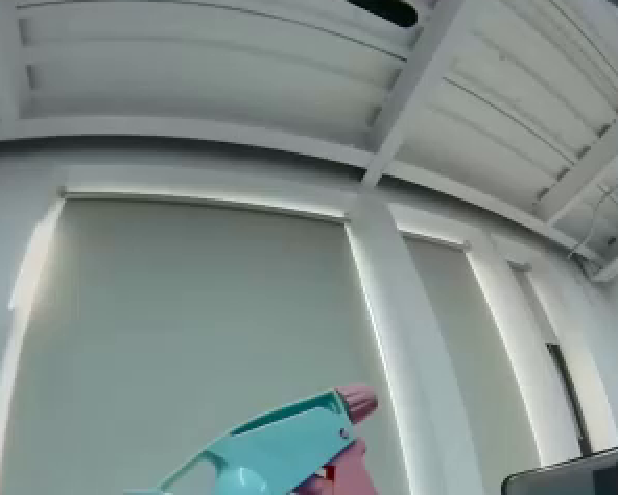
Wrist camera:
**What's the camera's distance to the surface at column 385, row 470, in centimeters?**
Around 105.3 cm

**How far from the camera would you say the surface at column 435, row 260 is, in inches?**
Around 86.5 in

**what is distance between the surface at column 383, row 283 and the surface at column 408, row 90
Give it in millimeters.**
Around 1023 mm

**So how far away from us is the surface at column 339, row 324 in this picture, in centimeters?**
Around 148.1 cm

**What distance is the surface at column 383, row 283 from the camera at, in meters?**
Around 1.611 m

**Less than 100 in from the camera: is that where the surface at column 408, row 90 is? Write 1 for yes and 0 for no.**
1

